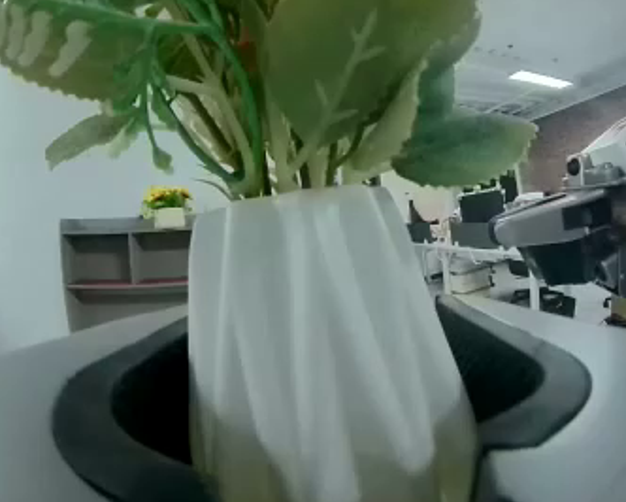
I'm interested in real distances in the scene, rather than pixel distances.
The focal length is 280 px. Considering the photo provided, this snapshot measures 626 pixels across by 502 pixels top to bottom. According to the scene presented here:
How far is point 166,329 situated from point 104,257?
3.987ft

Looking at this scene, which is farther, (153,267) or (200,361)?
(153,267)

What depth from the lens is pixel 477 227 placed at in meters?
2.452

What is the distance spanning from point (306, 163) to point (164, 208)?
1.023 m

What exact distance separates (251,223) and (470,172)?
8.0cm

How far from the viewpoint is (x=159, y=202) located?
38.33 inches

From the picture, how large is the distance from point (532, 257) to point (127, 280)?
1240 millimetres

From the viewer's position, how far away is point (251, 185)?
99 mm

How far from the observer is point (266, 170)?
0.096 metres

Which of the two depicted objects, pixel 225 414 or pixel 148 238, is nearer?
pixel 225 414

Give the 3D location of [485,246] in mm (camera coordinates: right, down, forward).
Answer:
(1582, 29, 2416)

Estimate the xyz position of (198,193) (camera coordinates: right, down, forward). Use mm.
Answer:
(-467, -216, 1114)

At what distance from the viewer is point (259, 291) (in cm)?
8.5

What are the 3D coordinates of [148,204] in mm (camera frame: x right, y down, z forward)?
(-607, -141, 978)

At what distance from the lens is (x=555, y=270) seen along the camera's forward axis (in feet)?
0.703

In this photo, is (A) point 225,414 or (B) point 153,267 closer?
(A) point 225,414

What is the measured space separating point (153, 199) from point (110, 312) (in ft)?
1.629

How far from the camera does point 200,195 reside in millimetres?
1116

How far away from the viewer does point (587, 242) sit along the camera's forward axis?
188mm

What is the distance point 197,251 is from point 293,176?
0.041 meters

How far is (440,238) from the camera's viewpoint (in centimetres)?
304.7
